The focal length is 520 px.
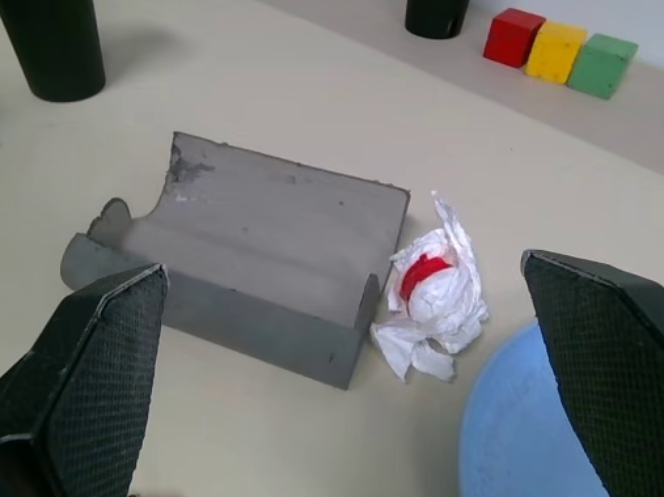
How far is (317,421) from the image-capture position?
22.6 centimetres

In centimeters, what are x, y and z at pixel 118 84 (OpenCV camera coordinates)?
(-17.9, -13.8, 42.3)

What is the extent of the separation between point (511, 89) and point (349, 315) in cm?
31.3

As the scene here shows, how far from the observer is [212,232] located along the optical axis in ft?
0.994

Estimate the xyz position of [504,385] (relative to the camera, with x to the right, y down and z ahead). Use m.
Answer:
(0.073, 0.058, 0.223)

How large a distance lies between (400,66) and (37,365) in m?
0.479

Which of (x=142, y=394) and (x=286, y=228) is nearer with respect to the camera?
(x=142, y=394)

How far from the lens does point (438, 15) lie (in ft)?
1.760

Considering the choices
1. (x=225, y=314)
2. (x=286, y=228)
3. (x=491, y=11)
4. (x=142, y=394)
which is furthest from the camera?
(x=491, y=11)

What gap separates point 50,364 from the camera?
60mm

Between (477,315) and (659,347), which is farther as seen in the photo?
(477,315)

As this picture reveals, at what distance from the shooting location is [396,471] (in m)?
0.213

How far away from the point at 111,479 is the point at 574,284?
76 millimetres

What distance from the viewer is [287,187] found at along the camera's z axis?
1.009 ft

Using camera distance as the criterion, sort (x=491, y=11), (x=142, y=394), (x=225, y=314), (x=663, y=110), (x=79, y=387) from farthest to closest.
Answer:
(x=491, y=11) → (x=663, y=110) → (x=225, y=314) → (x=142, y=394) → (x=79, y=387)

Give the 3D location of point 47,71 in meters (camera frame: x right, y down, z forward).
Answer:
(-0.214, -0.134, 0.374)

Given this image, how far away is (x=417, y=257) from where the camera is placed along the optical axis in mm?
262

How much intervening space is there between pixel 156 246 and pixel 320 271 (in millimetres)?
94

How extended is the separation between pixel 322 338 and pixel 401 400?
46 mm

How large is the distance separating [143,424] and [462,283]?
18.7cm

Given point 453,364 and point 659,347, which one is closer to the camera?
point 659,347

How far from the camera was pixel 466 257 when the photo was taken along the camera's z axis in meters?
0.252

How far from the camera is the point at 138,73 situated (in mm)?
437
